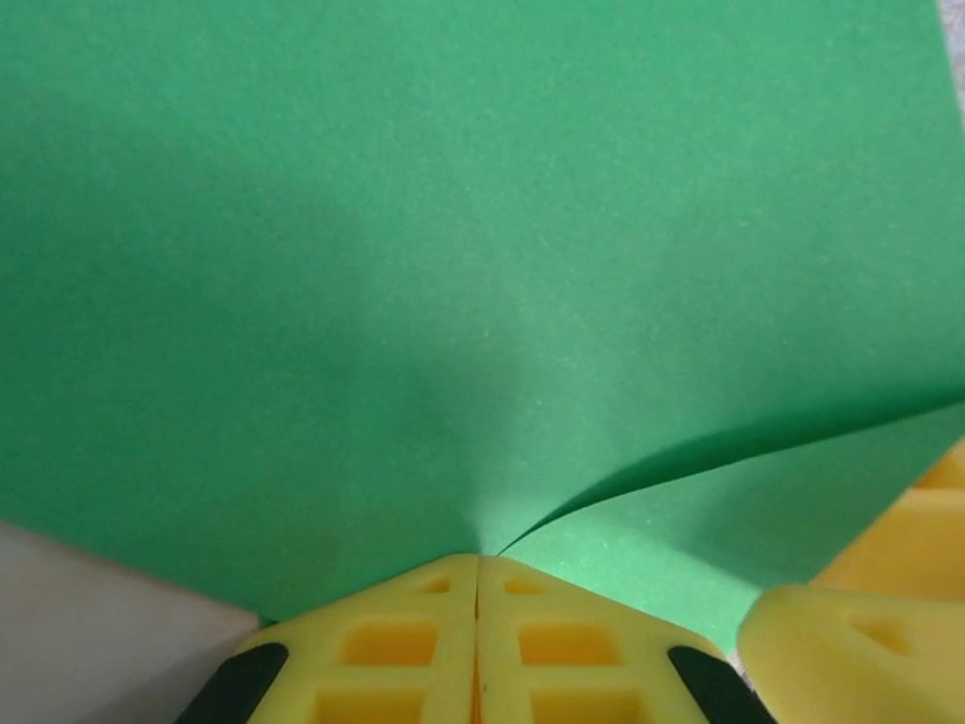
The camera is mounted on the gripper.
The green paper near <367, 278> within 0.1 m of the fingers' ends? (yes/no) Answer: yes
